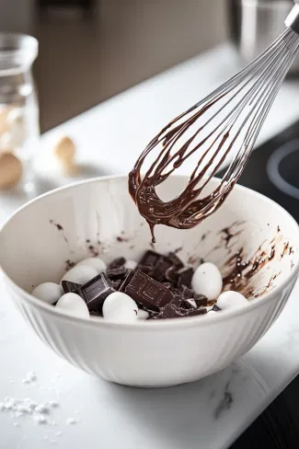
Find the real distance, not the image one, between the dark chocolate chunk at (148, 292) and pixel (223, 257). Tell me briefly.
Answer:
Close to 9.7 cm.
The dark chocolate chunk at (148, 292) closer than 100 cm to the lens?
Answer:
yep
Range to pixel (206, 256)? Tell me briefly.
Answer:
Approximately 93.6 cm.
